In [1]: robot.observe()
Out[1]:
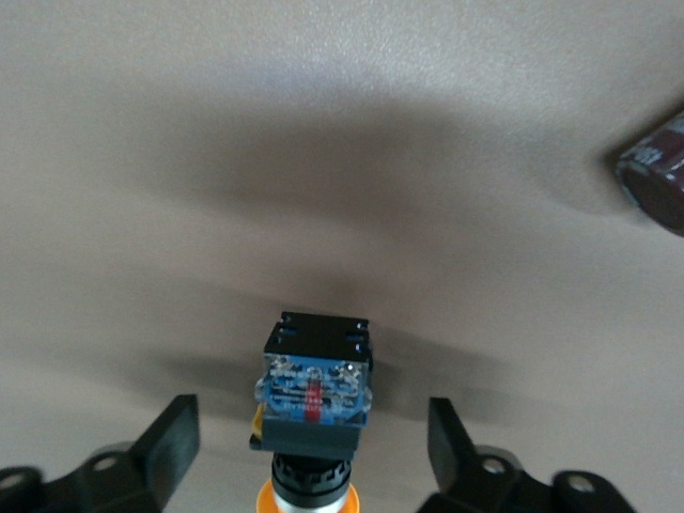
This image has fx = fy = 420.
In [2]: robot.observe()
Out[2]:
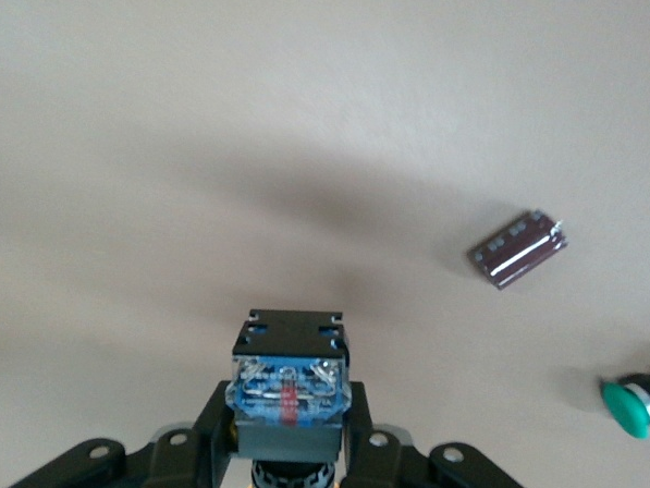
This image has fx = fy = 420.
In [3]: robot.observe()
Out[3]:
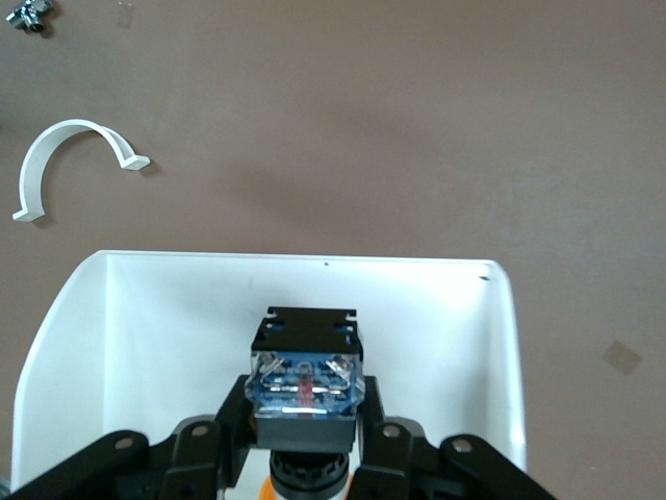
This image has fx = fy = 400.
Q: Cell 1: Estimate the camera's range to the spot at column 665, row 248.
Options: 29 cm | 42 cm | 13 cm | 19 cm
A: 13 cm
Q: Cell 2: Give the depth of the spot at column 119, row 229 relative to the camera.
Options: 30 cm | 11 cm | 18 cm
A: 30 cm
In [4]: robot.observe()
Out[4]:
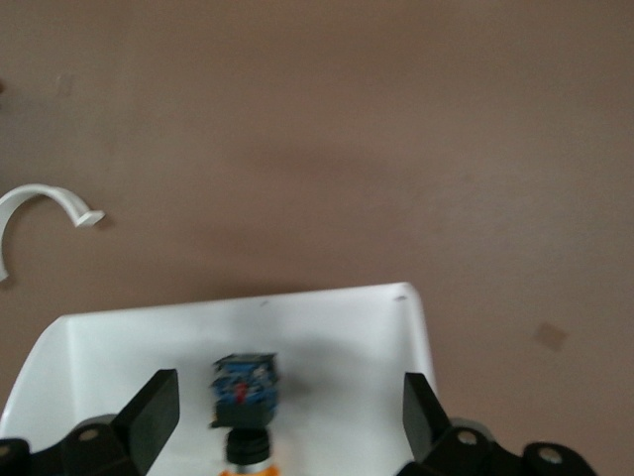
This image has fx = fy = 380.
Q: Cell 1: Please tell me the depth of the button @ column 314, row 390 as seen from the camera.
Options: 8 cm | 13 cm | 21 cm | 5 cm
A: 13 cm
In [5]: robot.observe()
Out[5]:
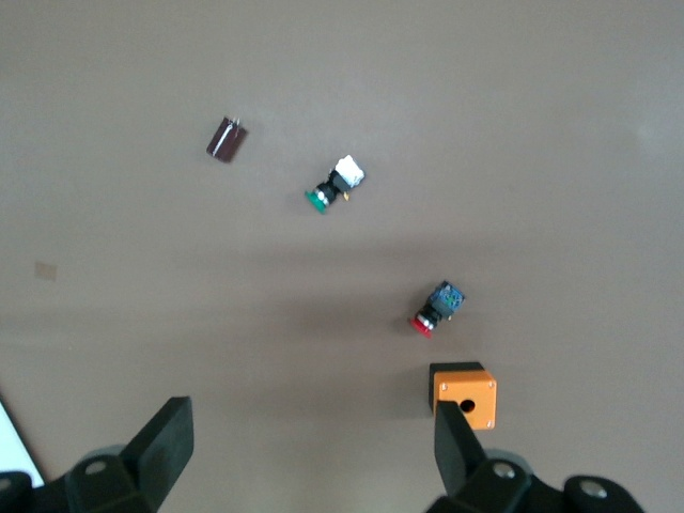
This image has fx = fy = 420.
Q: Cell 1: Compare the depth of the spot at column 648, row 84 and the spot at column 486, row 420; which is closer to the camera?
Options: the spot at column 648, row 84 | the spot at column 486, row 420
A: the spot at column 648, row 84
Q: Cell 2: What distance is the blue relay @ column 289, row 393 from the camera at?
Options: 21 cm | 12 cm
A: 12 cm
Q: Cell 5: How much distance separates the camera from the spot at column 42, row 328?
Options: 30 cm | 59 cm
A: 59 cm
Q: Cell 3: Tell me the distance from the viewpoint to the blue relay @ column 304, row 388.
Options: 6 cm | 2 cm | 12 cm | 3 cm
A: 12 cm
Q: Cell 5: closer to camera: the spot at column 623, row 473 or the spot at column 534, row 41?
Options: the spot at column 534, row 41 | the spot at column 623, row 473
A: the spot at column 534, row 41
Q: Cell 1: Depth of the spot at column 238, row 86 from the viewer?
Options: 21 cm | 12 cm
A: 12 cm
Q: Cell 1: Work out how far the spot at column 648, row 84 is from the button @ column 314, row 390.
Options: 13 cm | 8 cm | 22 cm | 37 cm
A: 13 cm
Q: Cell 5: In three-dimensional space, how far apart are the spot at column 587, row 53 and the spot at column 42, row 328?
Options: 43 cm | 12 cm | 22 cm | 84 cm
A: 84 cm
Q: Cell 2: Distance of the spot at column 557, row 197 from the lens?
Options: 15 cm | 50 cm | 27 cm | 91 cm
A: 27 cm
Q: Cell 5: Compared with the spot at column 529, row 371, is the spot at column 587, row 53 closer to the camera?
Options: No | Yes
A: Yes
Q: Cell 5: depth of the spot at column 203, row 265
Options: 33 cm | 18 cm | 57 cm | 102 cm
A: 57 cm
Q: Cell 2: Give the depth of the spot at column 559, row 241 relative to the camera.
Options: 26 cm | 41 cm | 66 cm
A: 26 cm
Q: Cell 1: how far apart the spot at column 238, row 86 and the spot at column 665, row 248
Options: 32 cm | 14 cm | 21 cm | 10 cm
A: 14 cm
